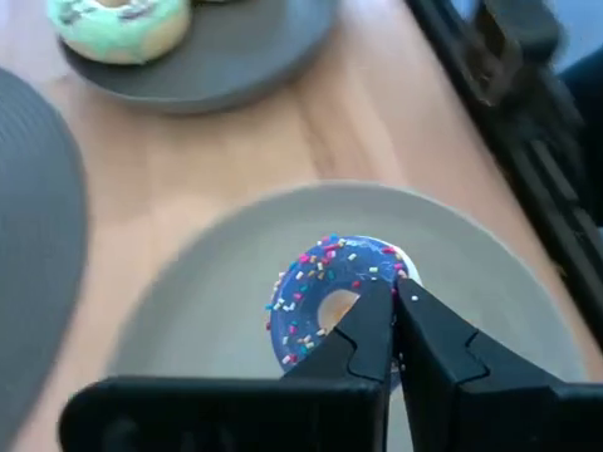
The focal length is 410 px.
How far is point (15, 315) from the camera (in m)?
0.210
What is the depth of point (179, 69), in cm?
26.7
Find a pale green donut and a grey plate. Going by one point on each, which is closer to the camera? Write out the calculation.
Pale green donut: at (108, 30), depth: about 24.5 cm
Grey plate: at (254, 39), depth: about 28.2 cm
Depths: 24.5 < 28.2
Closer to the camera: pale green donut
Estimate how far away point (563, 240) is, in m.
0.211
